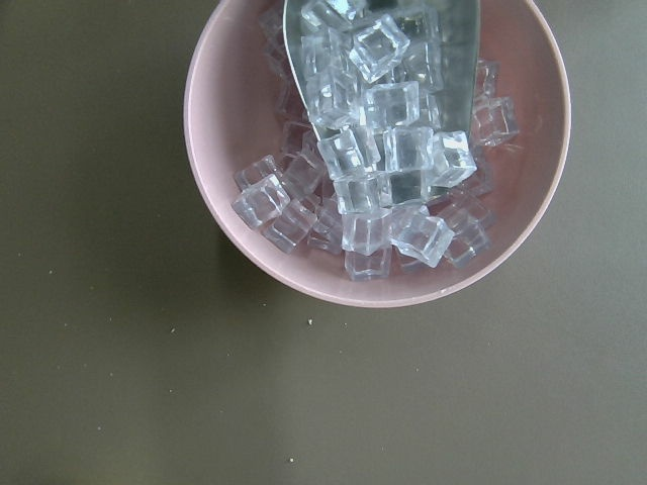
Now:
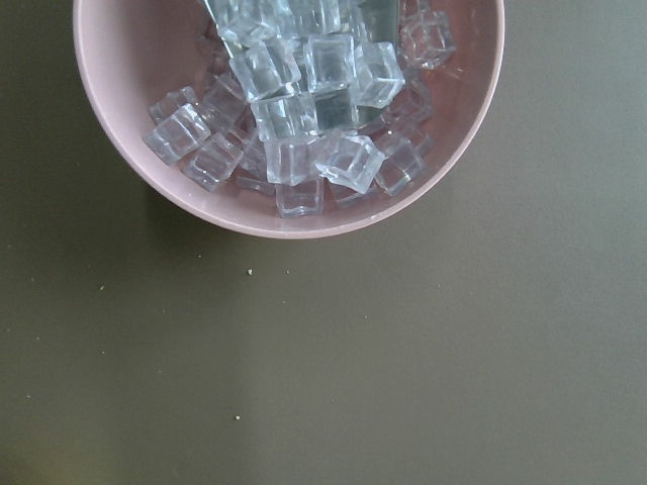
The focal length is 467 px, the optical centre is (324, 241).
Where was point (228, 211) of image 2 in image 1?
[306, 275]
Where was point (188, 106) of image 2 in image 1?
[273, 177]
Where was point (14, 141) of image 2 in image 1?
[103, 192]
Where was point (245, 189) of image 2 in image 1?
[314, 249]
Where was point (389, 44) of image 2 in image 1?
[462, 134]
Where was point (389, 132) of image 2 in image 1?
[454, 205]
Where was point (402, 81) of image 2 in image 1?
[474, 168]
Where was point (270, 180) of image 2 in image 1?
[344, 247]
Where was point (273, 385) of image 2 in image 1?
[327, 431]
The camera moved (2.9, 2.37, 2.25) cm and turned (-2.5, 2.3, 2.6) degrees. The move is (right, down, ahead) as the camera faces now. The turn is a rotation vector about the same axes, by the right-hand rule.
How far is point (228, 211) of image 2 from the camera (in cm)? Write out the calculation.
Same point in image 1: (306, 275)
Lens distortion: small
Corrected for the turn = (306, 275) rotated by (2.5, -2.3, -2.6) degrees = (288, 256)
Shift in x = 288 − 228 = 60 px
Pixels from centre = 288 − 324 = -36 px
Depth = (focal length × move right − pixels from centre × move ahead) / shift = (467 × 2.9 − (-36) × 2.25) / 60 = (1354.3 − (-81)) / 60 = 1435.3 / 60 = 23.9 cm
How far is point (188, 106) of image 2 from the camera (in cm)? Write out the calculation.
Same point in image 1: (273, 177)
Lens distortion: small
Corrected for the turn = (273, 177) rotated by (2.5, -2.3, -2.6) degrees = (250, 159)
Shift in x = 250 − 188 = 62 px
Pixels from centre = 250 − 324 = -74 px
Depth = (focal length × move right − pixels from centre × move ahead) / shift = (467 × 2.9 − (-74) × 2.25) / 62 = (1354.3 − (-166.5)) / 62 = 1520.8 / 62 = 24.5 cm
